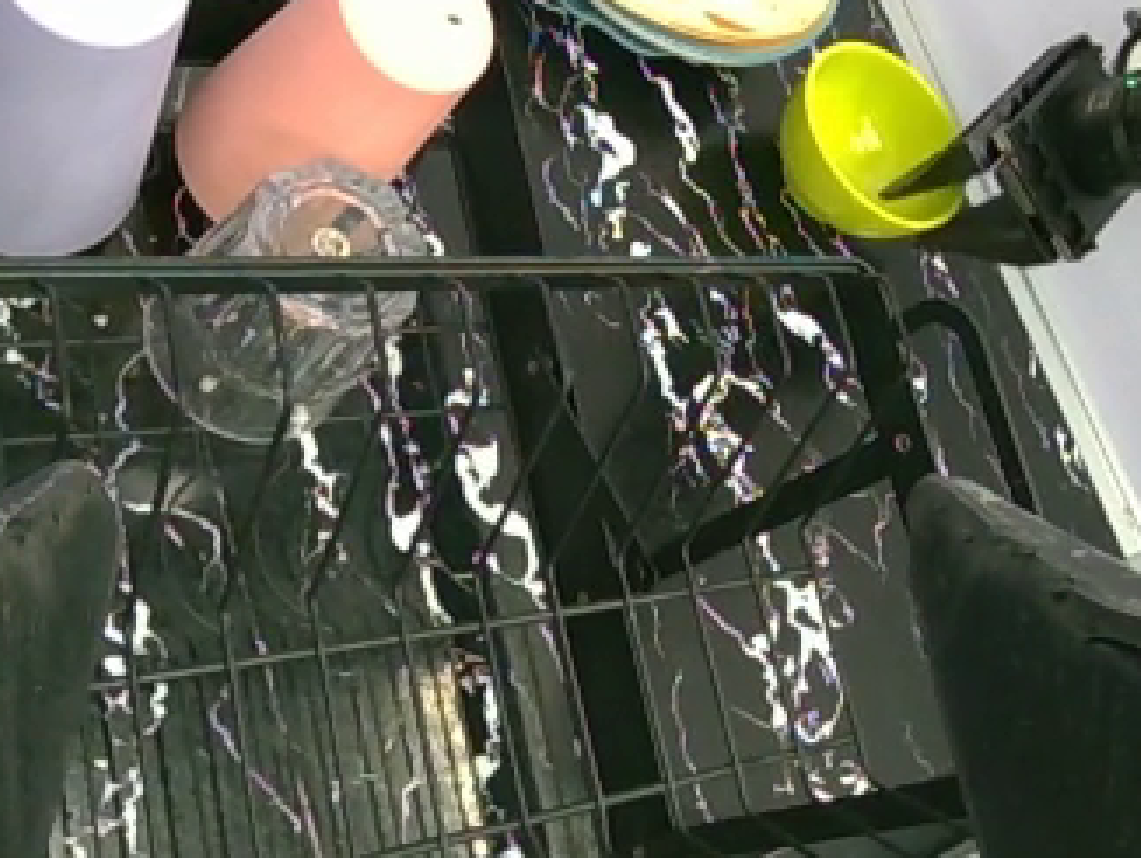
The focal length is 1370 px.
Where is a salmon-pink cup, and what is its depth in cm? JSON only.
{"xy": [355, 75], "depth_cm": 46.1}
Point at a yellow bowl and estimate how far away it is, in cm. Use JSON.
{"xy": [866, 117], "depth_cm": 75.5}
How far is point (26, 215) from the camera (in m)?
0.486
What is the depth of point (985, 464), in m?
0.757
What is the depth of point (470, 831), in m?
0.521
